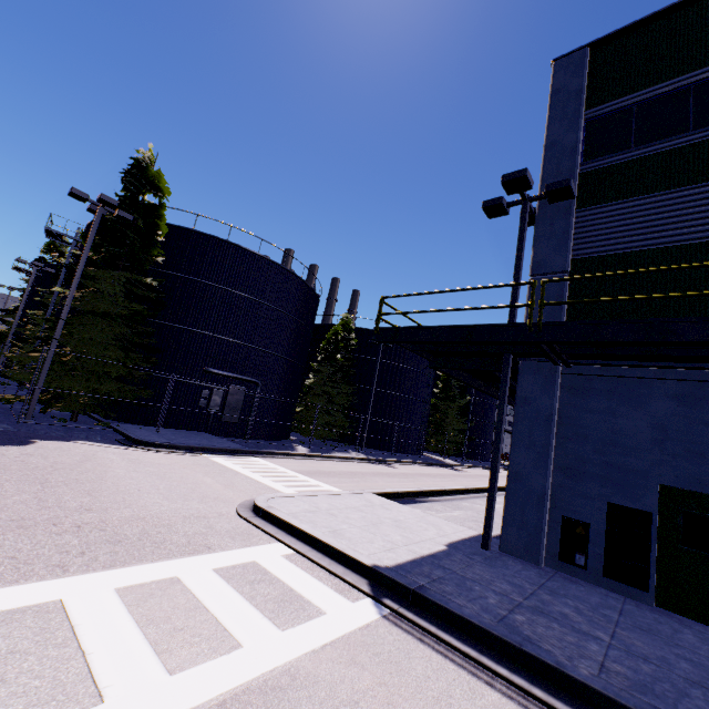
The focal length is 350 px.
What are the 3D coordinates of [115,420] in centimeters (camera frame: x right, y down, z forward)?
(-1347, 372, 2000)

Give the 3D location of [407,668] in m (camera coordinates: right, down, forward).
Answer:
(0.64, 3.80, 4.29)

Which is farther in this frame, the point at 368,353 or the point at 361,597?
the point at 368,353

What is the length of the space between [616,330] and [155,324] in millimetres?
22196

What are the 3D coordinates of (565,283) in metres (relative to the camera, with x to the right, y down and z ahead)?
(5.67, -1.92, 9.53)

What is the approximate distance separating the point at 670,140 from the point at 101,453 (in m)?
19.2

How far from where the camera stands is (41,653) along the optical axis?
3479 mm

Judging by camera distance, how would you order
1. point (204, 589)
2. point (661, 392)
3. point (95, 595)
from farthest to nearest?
1. point (661, 392)
2. point (204, 589)
3. point (95, 595)

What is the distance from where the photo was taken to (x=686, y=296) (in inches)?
219

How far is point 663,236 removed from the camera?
8.57m

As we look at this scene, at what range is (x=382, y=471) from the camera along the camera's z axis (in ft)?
71.1

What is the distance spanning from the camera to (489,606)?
226 inches

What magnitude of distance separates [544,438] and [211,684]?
27.2 ft

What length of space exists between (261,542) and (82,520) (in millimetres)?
3346

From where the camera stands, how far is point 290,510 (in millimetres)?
8930

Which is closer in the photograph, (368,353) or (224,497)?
(224,497)

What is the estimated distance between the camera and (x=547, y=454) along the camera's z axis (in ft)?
28.7

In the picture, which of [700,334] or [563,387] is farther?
[563,387]

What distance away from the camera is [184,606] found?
4645 millimetres

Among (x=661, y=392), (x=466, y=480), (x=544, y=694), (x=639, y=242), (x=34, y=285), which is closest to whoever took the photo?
(x=544, y=694)

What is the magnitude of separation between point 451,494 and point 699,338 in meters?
14.5

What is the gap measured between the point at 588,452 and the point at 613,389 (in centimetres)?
161

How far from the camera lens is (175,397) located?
20953 mm
